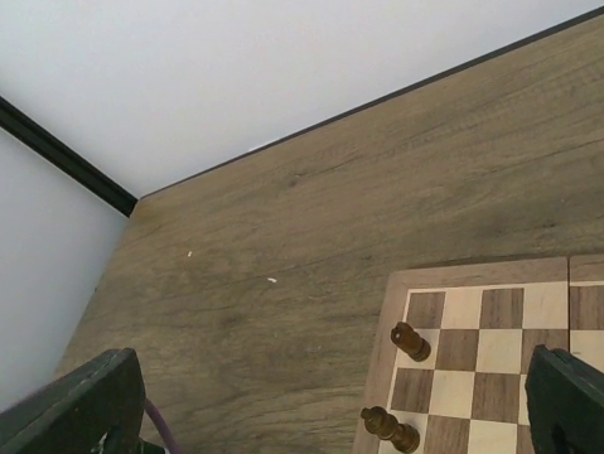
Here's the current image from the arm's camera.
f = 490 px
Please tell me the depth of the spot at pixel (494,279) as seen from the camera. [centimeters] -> 35.8
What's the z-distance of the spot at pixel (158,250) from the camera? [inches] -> 29.6
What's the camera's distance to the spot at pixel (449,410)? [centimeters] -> 32.7
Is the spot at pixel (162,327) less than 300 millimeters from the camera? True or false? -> False
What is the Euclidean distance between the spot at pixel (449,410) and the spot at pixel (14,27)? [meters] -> 0.719
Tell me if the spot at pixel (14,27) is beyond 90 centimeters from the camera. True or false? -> False
